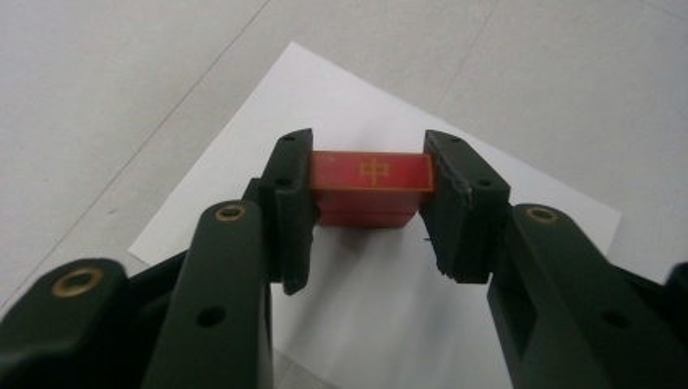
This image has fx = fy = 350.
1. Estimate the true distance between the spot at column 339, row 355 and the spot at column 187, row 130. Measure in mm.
102 mm
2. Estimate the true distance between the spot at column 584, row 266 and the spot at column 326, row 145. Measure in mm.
97 mm
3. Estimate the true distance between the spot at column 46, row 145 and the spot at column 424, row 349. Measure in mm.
161 mm
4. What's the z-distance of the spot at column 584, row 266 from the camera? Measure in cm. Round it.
6 cm
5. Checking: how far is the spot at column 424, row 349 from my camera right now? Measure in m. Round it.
0.12 m
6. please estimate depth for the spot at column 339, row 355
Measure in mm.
115 mm
